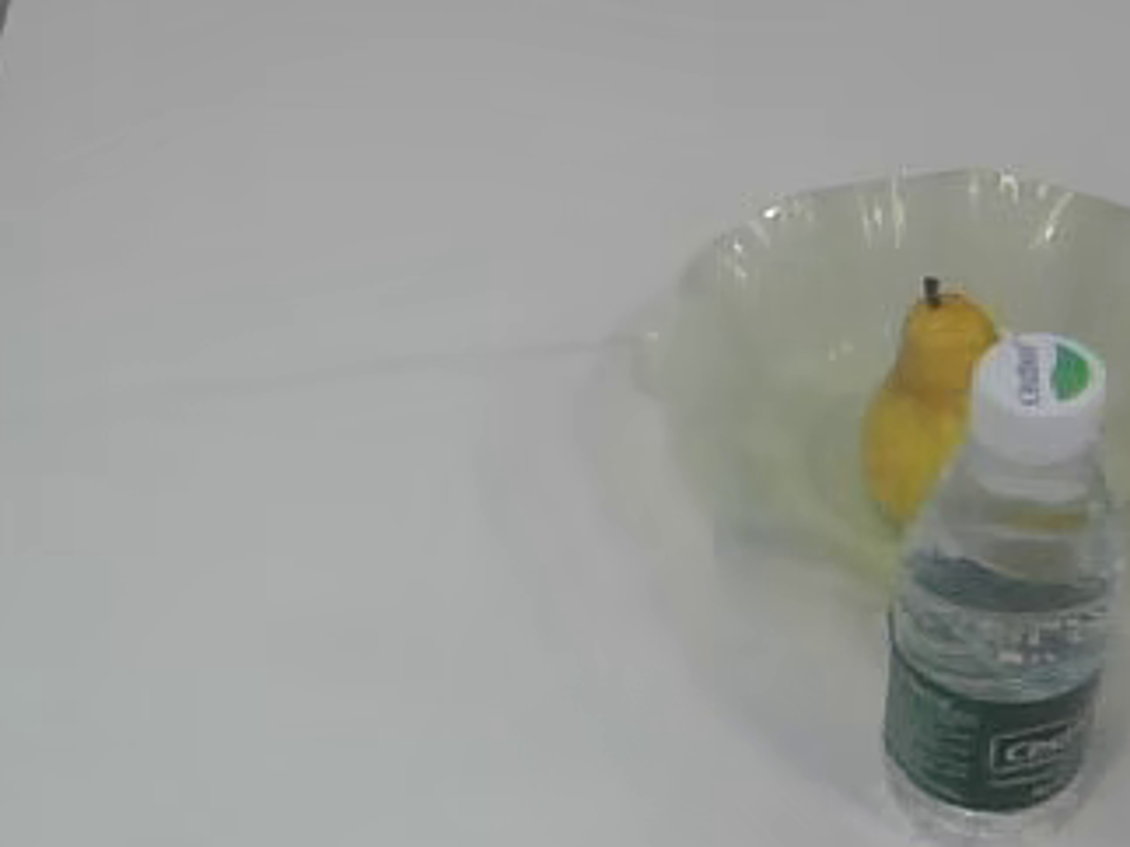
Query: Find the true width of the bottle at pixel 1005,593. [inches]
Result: I'd put it at 2.1 in.
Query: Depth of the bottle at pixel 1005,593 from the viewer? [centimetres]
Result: Around 45.3 cm.
